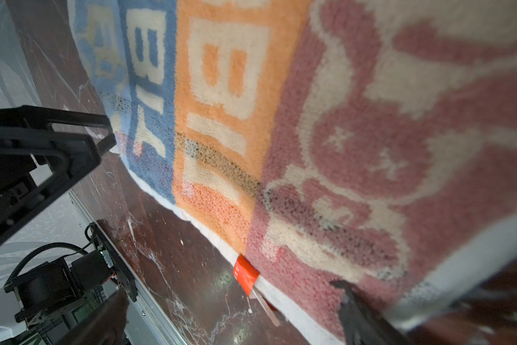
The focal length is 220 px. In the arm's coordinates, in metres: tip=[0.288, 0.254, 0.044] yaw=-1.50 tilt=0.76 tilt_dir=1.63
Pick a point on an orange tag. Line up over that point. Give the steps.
Orange tag: pixel (246, 274)
Going straight down, the gripper lands at: (269, 258)
Offset right in the image ≈ -0.013 m
Offset up in the image ≈ -0.020 m
Image right, in the arm's axes = (cos(yaw), sin(yaw)) = (cos(-1.50), sin(-1.50)) = (0.071, -0.997)
Image up, in the arm's axes = (-sin(yaw), cos(yaw)) = (0.997, 0.071)
Move = offset right × image right + offset up × image up = -0.013 × (0.071, -0.997) + (-0.020) × (0.997, 0.071) = (-0.021, 0.012) m
Goal = tip + move = (0.288, 0.254) + (-0.021, 0.012) = (0.267, 0.266) m
Distance to move = √((-0.021)² + 0.012²) = 0.024 m
Lined up before moving (within 0.02 m)? 0.024 ≥ 0.02, so no
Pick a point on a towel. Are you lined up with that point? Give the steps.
Towel: pixel (328, 120)
Going straight down, the gripper lands at: (269, 258)
Offset right in the image ≈ 0.017 m
Offset up in the image ≈ 0.071 m
Image right, in the arm's axes = (cos(yaw), sin(yaw)) = (cos(-1.50), sin(-1.50)) = (0.071, -0.997)
Image up, in the arm's axes = (-sin(yaw), cos(yaw)) = (0.997, 0.071)
Move = offset right × image right + offset up × image up = 0.017 × (0.071, -0.997) + 0.071 × (0.997, 0.071) = (0.072, -0.012) m
Goal = tip + move = (0.288, 0.254) + (0.072, -0.012) = (0.360, 0.242) m
Distance to move = √(0.072² + (-0.012)²) = 0.073 m
Lined up (within 0.02 m)? 0.073 ≥ 0.02, so no
